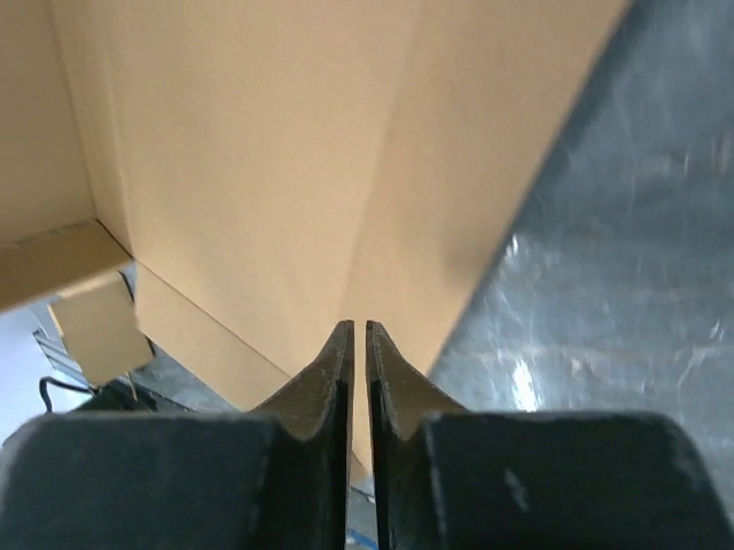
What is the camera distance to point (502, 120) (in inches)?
5.65

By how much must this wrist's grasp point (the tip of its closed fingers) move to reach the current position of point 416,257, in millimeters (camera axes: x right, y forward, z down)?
(24, 42, -26)

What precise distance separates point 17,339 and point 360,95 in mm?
836

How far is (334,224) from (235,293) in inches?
4.53

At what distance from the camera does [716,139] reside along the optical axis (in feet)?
0.376

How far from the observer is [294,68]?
18.2 centimetres

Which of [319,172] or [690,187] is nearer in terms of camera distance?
[690,187]

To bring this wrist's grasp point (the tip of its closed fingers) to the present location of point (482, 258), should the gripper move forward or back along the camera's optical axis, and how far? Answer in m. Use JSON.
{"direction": "forward", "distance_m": 0.023}

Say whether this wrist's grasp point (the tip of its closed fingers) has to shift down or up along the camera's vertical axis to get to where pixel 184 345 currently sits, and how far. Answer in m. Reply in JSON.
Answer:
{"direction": "down", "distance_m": 0.042}

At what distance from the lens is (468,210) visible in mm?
166

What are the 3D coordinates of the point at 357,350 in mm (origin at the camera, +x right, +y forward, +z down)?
(-2, 116, 19)

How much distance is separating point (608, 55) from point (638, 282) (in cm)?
6.9

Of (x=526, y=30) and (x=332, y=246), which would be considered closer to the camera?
(x=526, y=30)

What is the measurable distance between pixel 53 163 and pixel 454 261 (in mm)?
303

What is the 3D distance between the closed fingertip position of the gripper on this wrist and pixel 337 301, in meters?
0.088

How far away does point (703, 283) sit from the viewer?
0.132m

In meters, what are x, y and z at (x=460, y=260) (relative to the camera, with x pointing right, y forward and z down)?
(0.038, 0.179, -0.006)

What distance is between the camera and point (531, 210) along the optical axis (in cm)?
15.2

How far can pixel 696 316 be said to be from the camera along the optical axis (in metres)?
0.137

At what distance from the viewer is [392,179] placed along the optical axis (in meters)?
0.179

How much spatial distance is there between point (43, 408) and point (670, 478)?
981mm

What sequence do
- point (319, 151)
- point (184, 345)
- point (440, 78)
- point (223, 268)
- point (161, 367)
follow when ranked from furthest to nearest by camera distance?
point (161, 367) > point (184, 345) > point (223, 268) > point (319, 151) > point (440, 78)

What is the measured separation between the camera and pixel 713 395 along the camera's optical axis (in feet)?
0.476

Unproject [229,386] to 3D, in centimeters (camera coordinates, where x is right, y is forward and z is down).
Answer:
(-11.2, 37.0, 9.2)

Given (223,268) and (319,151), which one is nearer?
(319,151)

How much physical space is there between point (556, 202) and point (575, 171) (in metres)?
0.012

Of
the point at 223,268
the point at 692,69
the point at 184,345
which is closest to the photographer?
the point at 692,69
